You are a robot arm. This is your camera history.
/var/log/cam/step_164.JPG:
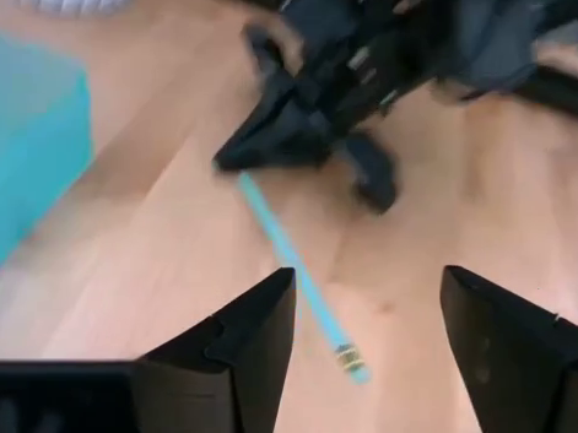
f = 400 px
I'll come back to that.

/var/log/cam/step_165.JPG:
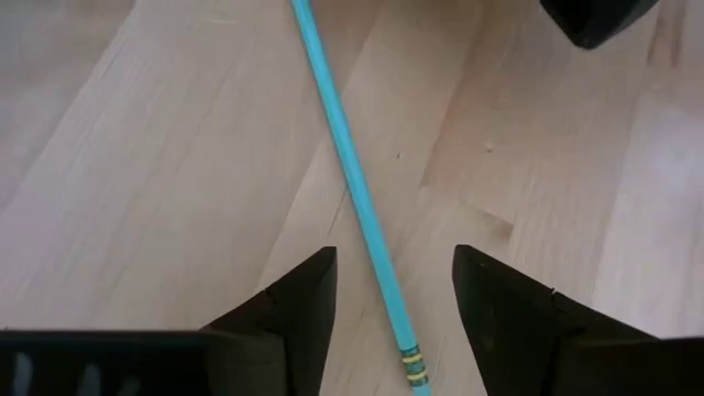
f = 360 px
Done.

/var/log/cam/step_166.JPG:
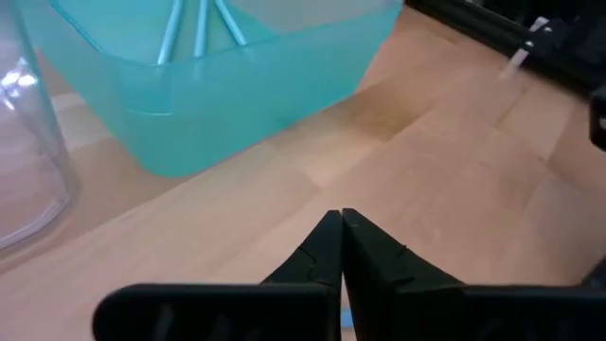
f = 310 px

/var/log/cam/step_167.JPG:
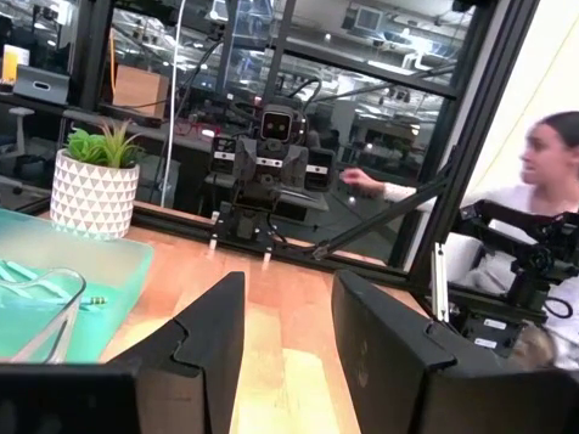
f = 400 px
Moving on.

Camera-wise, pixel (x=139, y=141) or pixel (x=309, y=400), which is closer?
pixel (x=309, y=400)
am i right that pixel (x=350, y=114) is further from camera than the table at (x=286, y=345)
yep
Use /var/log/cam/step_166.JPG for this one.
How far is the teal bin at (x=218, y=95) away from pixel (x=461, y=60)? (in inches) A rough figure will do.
13 in
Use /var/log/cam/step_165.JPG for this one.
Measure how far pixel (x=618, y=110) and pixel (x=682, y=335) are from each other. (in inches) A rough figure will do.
4 in
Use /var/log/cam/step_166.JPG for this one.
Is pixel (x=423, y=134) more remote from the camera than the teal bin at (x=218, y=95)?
yep
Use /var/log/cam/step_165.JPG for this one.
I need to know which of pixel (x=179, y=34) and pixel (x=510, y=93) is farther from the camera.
pixel (x=510, y=93)
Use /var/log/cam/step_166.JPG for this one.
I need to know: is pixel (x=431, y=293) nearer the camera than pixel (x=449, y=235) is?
yep
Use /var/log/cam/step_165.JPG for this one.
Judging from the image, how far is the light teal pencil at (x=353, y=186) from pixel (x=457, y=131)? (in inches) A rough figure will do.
2 in
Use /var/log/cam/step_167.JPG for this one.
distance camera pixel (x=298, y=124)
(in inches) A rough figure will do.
24 in
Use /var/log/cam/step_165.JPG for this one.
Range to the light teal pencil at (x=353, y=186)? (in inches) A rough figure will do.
6 in
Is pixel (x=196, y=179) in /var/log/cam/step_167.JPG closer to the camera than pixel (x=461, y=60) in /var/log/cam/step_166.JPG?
nope
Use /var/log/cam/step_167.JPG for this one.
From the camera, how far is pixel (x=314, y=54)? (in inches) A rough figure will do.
135 in
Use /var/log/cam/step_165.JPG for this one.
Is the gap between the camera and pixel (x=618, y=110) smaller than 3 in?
nope
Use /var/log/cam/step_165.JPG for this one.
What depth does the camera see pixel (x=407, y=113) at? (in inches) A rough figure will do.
6 in
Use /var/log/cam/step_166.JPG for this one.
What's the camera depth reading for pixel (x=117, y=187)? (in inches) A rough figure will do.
6 in
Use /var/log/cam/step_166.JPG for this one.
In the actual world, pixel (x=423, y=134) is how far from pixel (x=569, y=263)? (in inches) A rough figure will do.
5 in
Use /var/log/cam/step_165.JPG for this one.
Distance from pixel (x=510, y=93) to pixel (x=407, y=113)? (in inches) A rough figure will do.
2 in
